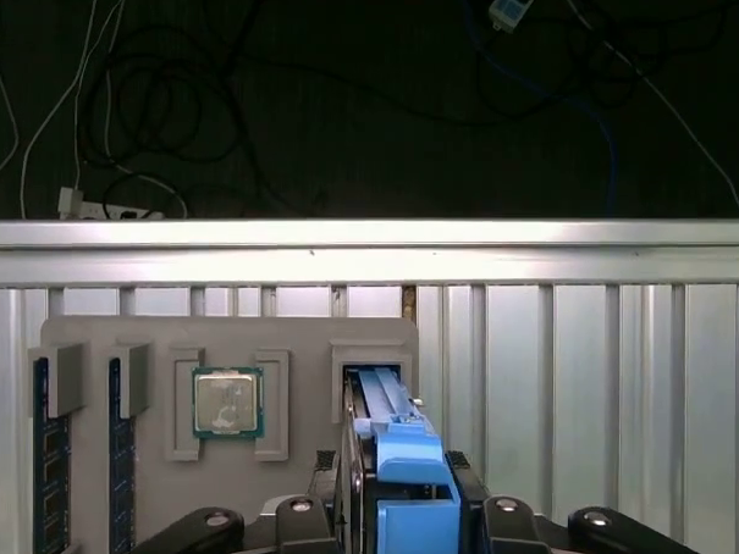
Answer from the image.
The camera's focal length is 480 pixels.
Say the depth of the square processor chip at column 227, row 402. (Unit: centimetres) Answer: 25.0
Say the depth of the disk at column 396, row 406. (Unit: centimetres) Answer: 16.8
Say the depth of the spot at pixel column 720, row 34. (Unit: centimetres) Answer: 115.2
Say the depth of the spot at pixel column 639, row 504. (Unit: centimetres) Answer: 28.2
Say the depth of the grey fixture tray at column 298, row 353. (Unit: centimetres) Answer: 26.4
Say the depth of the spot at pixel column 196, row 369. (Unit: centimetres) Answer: 25.2
